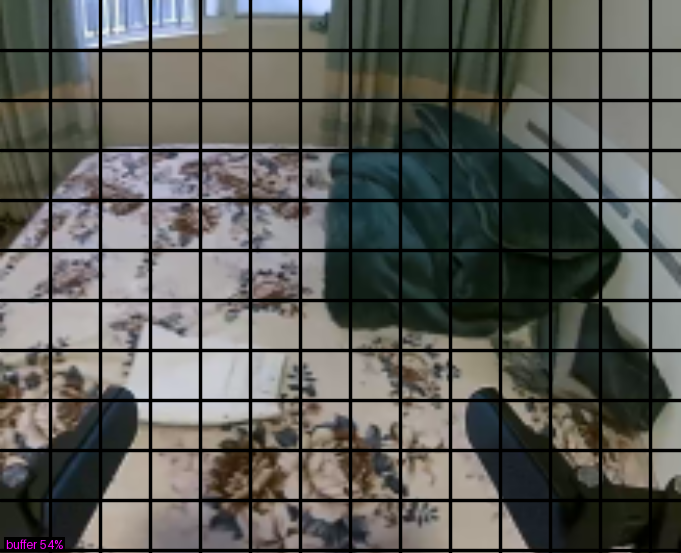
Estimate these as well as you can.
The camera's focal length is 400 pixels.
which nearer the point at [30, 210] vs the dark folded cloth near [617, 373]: The dark folded cloth near [617, 373]
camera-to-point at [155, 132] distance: 1.675 m
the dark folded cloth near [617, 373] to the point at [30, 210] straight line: 2.610 m
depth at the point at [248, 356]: 0.782 m
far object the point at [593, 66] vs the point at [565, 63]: The point at [565, 63]
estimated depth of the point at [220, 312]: 0.884 m
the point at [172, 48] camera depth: 1.422 m
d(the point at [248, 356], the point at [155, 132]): 1.429 m
